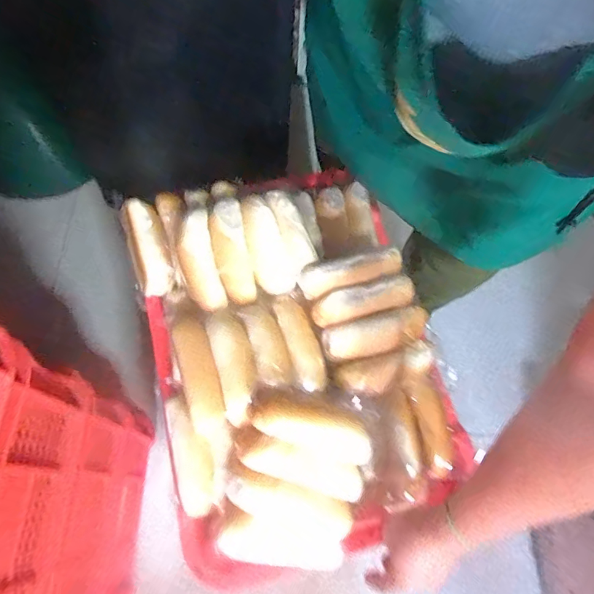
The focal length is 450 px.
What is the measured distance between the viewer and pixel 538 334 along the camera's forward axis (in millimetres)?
948

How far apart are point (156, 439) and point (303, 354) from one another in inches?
19.04

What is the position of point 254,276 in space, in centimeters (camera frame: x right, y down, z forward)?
(-5.3, -2.6, 57.0)

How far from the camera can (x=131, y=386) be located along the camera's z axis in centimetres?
97.3

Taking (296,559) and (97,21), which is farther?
(97,21)

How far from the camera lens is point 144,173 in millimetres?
794

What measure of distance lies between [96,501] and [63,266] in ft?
1.921

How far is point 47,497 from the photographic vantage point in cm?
49.5

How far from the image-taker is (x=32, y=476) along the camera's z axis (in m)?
0.462

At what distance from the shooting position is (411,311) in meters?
0.556

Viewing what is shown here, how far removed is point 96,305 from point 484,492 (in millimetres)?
906

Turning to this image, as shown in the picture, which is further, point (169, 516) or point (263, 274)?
point (169, 516)

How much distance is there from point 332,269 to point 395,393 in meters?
0.175

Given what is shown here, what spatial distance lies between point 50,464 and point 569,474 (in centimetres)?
49.6

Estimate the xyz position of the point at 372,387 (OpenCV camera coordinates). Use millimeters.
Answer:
(88, 106, 525)

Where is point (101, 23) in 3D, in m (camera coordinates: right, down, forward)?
(-0.267, -0.374, 0.615)

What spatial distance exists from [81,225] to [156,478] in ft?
1.948

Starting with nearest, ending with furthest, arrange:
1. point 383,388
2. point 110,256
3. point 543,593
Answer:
point 383,388
point 543,593
point 110,256

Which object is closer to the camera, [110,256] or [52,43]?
[52,43]

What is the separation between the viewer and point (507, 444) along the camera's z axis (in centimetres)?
31.5

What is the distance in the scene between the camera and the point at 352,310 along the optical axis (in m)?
0.552

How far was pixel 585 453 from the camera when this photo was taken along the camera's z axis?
26.3 centimetres

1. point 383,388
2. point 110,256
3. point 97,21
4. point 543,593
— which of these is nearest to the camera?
point 383,388
